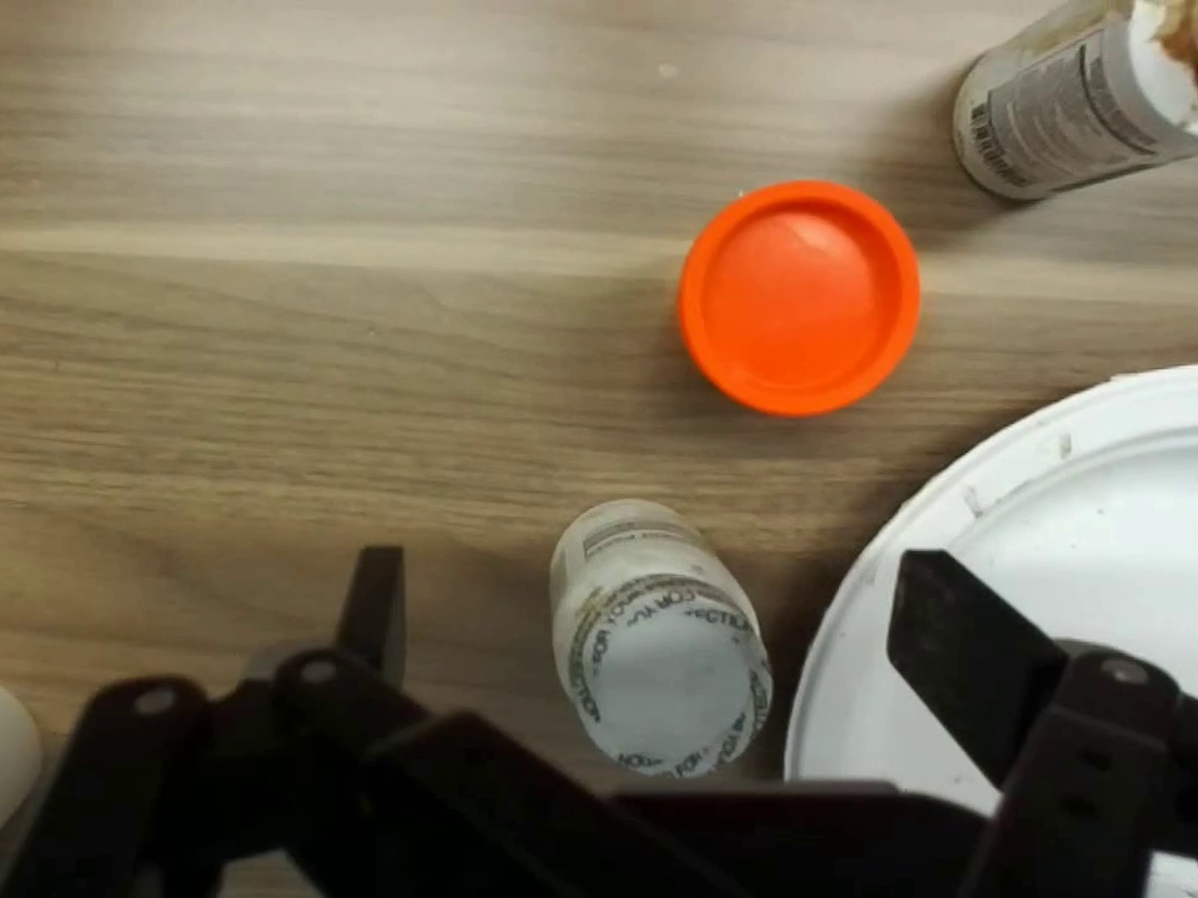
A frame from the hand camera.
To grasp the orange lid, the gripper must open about 0.051 m.
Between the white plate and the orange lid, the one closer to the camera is the orange lid.
